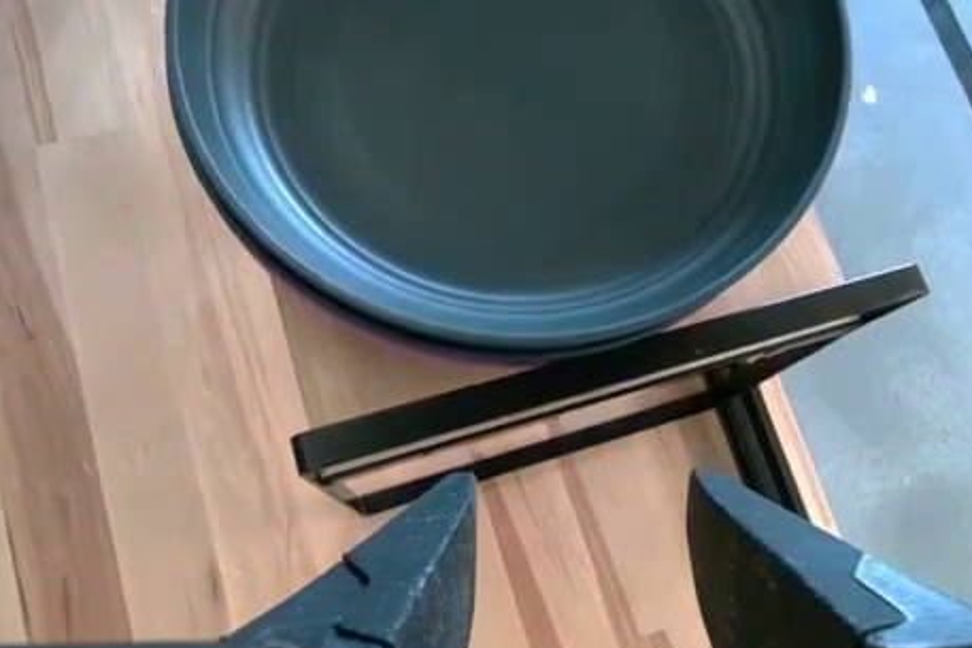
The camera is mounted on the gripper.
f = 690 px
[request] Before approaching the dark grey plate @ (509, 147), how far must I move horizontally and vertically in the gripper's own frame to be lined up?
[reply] 14 mm to the left / 49 mm up
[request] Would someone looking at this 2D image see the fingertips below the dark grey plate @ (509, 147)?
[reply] yes
